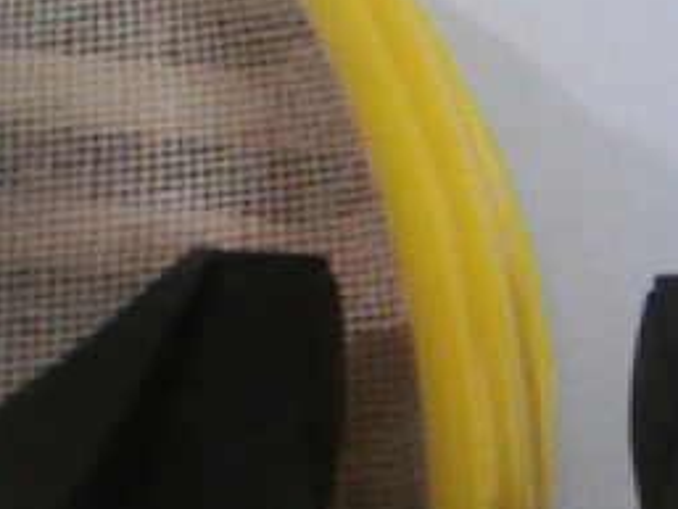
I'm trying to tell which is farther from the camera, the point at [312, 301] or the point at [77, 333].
The point at [77, 333], by depth.
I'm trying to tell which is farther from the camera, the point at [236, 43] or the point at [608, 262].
The point at [608, 262], by depth.
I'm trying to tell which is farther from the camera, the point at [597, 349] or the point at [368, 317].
The point at [597, 349], by depth.
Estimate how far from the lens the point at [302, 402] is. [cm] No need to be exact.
Looks like 10 cm.
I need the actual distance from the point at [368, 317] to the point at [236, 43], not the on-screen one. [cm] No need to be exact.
Estimated: 4 cm.
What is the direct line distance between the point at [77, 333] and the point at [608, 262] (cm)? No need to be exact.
That's roughly 11 cm.
